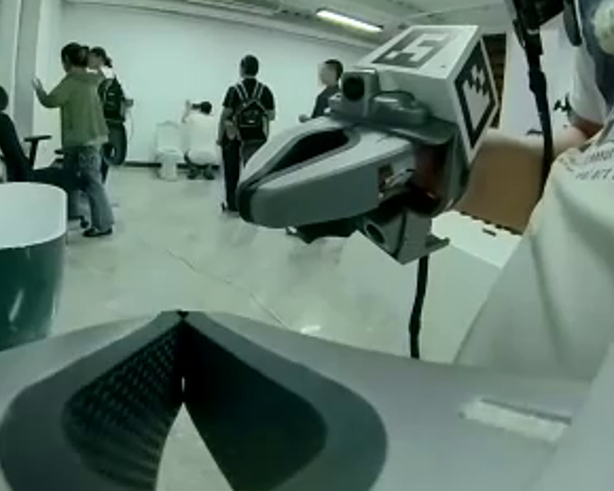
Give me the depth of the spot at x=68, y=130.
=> About 1.62 m.
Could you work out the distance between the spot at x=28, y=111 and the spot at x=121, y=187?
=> About 1.38 m.
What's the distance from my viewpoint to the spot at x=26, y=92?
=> About 1.93 m.
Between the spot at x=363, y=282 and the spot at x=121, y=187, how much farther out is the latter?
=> About 0.83 m.
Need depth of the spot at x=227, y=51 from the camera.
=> About 3.76 m.
